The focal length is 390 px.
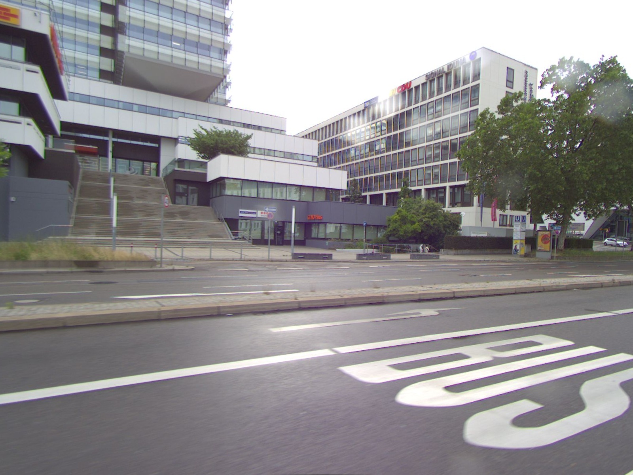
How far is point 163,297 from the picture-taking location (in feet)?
32.2

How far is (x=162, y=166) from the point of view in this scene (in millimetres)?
61427

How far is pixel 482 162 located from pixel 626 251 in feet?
62.8

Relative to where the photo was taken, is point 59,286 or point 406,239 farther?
point 406,239

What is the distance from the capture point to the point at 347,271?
59.2 feet

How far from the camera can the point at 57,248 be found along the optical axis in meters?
17.6

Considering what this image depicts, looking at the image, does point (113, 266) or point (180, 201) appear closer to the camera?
point (113, 266)

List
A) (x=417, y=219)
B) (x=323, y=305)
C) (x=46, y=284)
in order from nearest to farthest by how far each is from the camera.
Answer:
(x=323, y=305) → (x=46, y=284) → (x=417, y=219)

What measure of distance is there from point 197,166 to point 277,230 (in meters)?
12.9

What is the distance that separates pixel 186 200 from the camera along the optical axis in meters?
47.0

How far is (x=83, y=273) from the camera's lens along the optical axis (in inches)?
628

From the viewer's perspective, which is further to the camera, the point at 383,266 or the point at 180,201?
the point at 180,201

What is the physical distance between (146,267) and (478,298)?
14.0 meters

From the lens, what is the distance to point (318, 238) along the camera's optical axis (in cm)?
4451

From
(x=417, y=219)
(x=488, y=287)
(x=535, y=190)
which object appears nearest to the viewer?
(x=488, y=287)

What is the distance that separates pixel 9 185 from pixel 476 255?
38302mm

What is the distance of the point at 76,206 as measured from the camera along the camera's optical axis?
126 feet

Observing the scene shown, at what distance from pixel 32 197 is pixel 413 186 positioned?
170ft

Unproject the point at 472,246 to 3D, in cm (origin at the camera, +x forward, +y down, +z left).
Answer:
(3895, 86, -1573)

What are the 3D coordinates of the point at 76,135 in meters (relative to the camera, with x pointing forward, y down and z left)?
(57.57, -14.17, 34.87)

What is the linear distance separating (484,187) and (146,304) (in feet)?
116

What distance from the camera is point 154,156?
62.4 metres

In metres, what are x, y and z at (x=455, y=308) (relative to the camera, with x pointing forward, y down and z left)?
(8.80, 1.55, -3.18)
